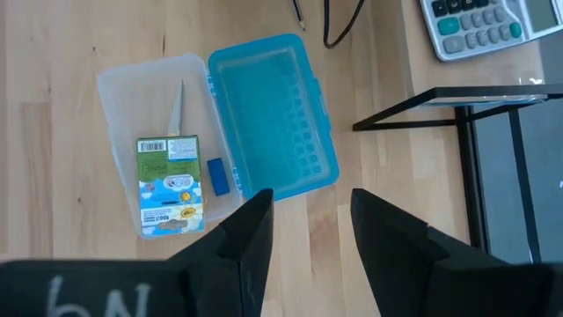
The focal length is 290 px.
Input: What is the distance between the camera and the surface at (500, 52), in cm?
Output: Somewhere near 34.0 cm.
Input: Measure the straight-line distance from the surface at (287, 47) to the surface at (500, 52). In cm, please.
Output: That's roughly 26.9 cm.
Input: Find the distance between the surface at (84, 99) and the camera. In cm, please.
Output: I'd estimate 36.4 cm.
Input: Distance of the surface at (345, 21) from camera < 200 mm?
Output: no
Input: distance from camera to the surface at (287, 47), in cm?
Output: 40.9 cm, roughly.
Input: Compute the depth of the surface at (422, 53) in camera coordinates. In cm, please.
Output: Around 31.7 cm.
